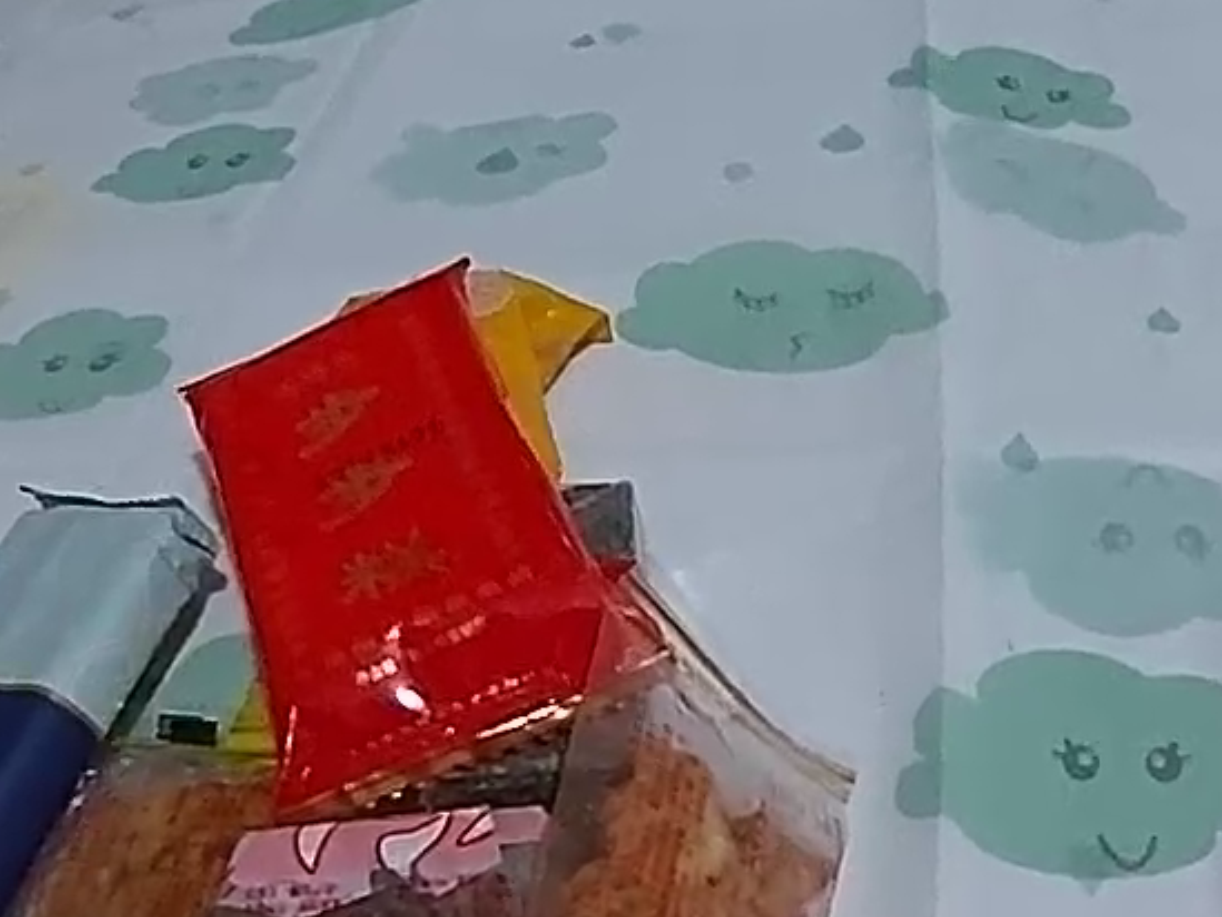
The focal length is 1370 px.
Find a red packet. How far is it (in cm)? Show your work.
Location: (430, 610)
Opposite edges: (245, 606), (543, 471)
Size in the image = sqrt((543 - 245)^2 + (606 - 471)^2) = 327 px
Physical size: about 5.3 cm
Distance = focal length * physical size / size in the image = 1370 * 5.3 / 327 = 22.2 cm
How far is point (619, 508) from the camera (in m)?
0.232
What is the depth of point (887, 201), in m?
0.324
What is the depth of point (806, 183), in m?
0.333
